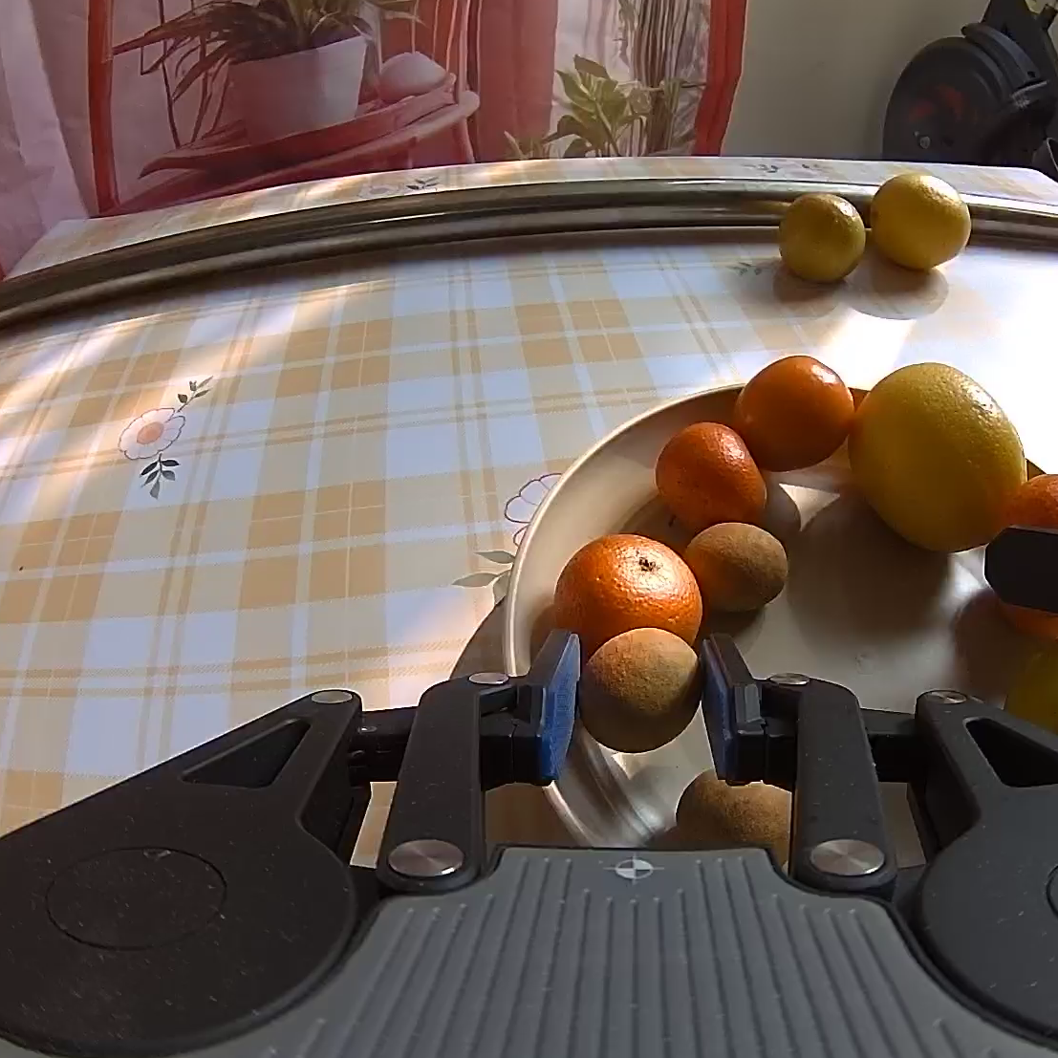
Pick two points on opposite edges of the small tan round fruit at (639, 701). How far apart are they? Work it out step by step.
Actual size: about 2.5 cm
Endpoints: (639, 628), (639, 751)
Size in pixels = 751 - 628 = 123 px
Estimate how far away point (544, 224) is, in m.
0.36
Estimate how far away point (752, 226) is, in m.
0.39
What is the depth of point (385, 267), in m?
0.34
